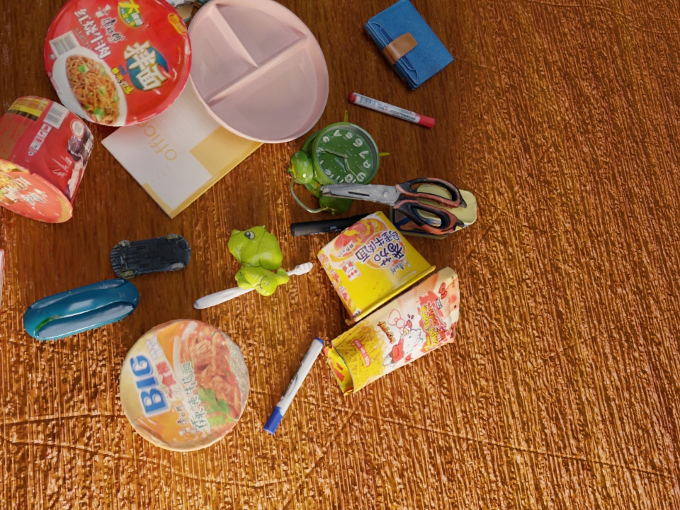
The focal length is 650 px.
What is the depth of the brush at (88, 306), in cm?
80.5
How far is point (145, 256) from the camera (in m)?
0.85
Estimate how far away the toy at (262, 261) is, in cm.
89.5
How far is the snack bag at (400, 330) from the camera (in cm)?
90.4
